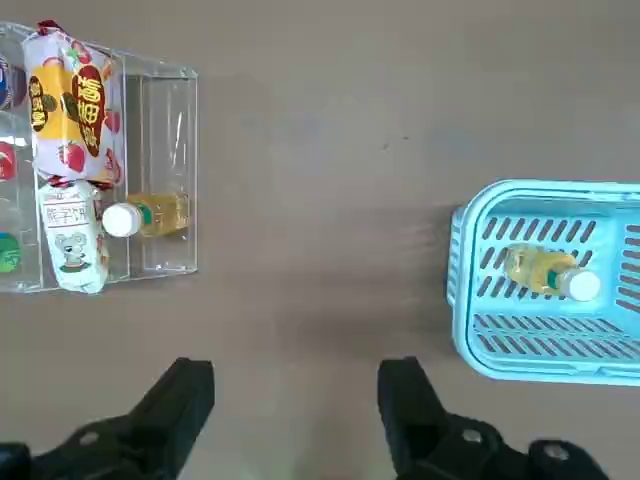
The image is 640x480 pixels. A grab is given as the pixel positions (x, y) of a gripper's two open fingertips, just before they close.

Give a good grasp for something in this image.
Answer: [[128, 186], [137, 250]]

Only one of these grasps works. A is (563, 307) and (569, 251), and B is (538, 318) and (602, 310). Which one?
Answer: A

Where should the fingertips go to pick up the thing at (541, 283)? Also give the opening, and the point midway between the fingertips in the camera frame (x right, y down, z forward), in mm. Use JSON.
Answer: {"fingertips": [[554, 300], [576, 256]], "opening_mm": 61, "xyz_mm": [305, 44, 483]}

